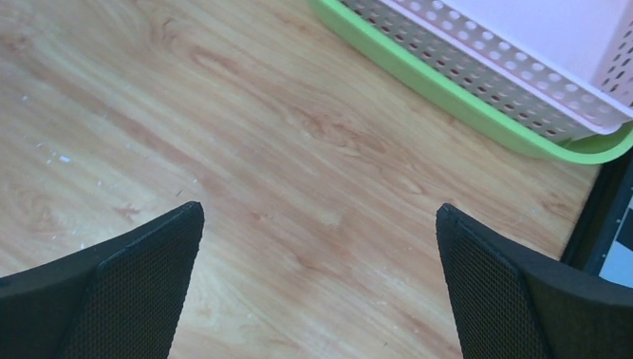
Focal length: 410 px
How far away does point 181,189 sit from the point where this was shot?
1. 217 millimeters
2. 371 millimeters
2
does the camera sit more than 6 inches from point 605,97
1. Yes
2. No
1
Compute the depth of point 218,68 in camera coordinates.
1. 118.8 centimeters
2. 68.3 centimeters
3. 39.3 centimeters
3
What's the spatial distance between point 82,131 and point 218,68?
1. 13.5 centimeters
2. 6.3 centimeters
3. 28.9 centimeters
1
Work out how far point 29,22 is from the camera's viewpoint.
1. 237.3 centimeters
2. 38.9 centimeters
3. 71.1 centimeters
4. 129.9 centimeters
2
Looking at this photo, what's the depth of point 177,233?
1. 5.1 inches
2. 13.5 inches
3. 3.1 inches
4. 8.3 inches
1
